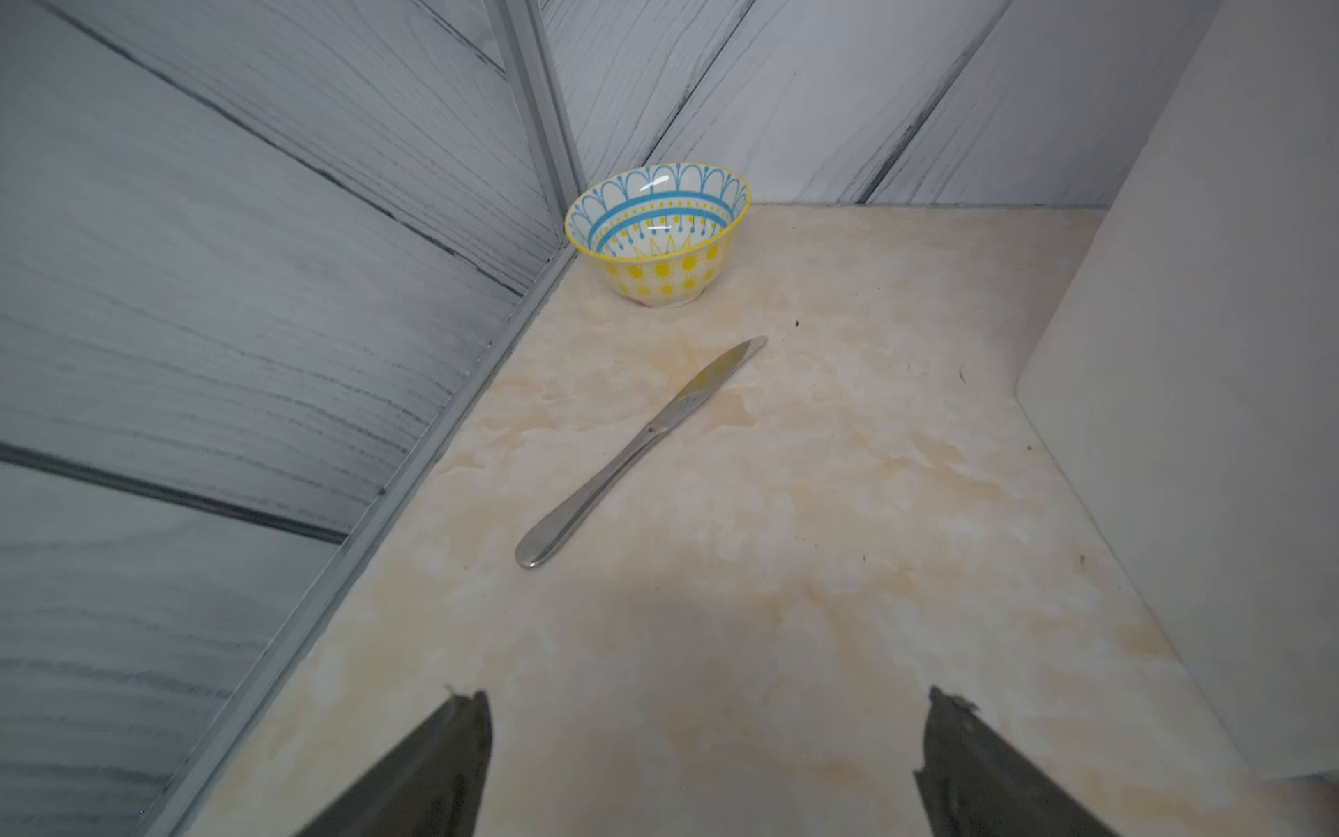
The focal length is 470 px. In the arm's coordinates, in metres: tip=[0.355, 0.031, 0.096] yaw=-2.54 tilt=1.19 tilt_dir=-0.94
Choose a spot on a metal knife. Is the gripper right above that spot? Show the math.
Metal knife: pixel (551, 533)
Going straight down, the gripper lands at: (709, 779)
Gap right in the picture ~ -0.071 m
Gap up in the picture ~ 0.091 m
Picture right, in the arm's axes = (cos(yaw), sin(yaw)) = (cos(-2.54), sin(-2.54)) = (-0.824, -0.566)
Picture up, in the arm's axes = (-sin(yaw), cos(yaw)) = (0.566, -0.824)
Move = gap right * picture right + gap up * picture up = -0.071 * (-0.824, -0.566) + 0.091 * (0.566, -0.824) = (0.110, -0.035) m
New position = tip + move = (0.355, 0.031) + (0.110, -0.035) = (0.465, -0.004) m
Distance to move = sqrt(0.110**2 + (-0.035)**2) = 0.115 m
Lined up (within 0.02 m)? 0.115 >= 0.02, so no
